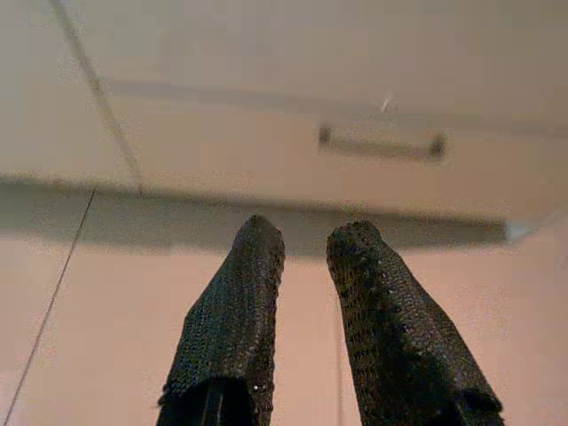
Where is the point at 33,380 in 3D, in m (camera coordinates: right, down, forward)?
(-0.445, 0.303, 0.627)

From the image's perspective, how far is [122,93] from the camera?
52.8 centimetres

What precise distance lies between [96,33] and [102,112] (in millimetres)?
131

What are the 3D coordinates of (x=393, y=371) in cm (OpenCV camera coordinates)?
(1.9, 2.8, 6.1)

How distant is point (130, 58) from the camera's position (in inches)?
18.59

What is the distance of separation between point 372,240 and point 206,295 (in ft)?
0.128

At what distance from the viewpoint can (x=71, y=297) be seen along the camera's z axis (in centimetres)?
70.3

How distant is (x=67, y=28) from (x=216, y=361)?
51.4cm

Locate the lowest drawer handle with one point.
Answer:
(379, 144)

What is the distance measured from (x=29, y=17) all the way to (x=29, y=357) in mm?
581

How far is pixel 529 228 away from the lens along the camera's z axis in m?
0.843

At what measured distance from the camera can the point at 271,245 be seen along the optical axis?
0.284ft

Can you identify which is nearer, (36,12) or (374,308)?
(374,308)

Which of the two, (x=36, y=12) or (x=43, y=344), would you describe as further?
(x=43, y=344)

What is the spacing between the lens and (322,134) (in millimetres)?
564

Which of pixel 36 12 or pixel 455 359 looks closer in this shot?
pixel 455 359

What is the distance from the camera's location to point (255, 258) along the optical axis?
0.077 m

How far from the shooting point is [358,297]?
2.99 inches
